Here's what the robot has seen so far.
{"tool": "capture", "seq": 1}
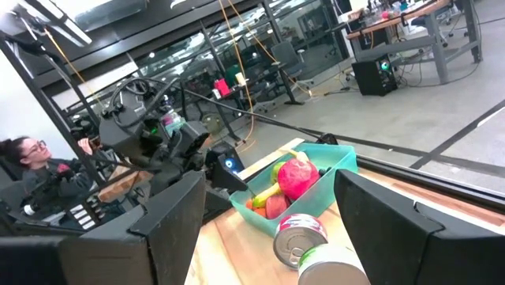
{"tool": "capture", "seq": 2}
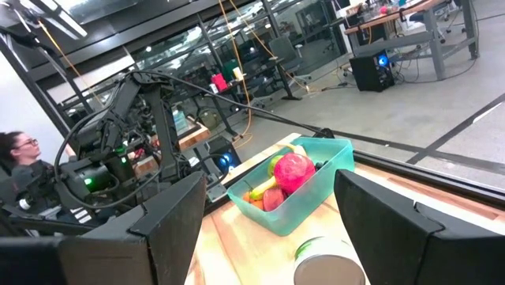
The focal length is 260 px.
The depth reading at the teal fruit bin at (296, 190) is 46.8 centimeters.
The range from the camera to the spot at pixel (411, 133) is 214.9 centimeters.
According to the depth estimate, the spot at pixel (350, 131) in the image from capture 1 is 280.3 centimeters from the camera.
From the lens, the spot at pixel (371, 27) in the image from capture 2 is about 347.3 centimeters away.
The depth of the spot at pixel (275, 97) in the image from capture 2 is 520.3 centimeters.
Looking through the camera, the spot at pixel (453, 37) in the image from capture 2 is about 327.9 centimeters away.
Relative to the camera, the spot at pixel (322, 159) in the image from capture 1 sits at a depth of 64.6 centimeters.
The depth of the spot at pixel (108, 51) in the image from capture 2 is 446.4 centimeters.
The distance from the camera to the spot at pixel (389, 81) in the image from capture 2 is 328.9 centimeters.
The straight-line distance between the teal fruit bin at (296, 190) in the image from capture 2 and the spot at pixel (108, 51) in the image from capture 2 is 503.3 centimeters.
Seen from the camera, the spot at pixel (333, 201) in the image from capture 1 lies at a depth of 52.2 centimeters.
